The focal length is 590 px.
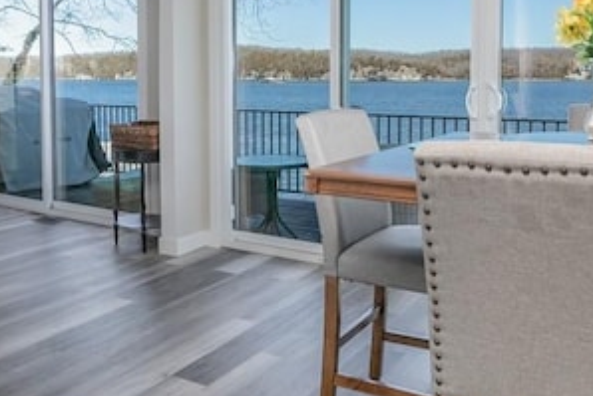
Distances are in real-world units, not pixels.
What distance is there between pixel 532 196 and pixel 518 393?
1.45ft

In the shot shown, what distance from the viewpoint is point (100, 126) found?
520 centimetres

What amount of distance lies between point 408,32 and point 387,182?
7.32ft

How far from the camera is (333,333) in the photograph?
2.08m

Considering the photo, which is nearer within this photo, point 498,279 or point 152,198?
point 498,279

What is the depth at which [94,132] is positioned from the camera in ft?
17.1

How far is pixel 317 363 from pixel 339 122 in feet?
3.45

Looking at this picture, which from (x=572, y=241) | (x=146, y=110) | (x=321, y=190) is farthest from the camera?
(x=146, y=110)

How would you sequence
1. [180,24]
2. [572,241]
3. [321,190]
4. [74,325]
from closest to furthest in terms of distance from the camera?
1. [572,241]
2. [321,190]
3. [74,325]
4. [180,24]

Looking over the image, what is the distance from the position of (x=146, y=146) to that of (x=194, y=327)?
5.42ft

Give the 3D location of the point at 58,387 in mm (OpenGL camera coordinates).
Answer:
(-926, -720, -2473)

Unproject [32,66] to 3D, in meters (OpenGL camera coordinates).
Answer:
(-2.35, 1.18, -5.23)

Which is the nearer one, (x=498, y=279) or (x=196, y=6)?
(x=498, y=279)

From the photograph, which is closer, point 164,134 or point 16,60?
point 164,134

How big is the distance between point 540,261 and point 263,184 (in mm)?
3199

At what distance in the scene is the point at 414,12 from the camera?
3.47 m

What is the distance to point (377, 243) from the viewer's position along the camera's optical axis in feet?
6.79

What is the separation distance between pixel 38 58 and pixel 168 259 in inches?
95.2

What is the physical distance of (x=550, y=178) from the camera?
108 centimetres

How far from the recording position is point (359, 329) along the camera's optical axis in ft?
7.49

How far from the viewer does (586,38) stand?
66.3 inches

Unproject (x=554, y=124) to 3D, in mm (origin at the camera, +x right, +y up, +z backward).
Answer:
(1441, 418, -3257)

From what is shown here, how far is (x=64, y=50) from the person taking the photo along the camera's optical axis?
5.05 meters
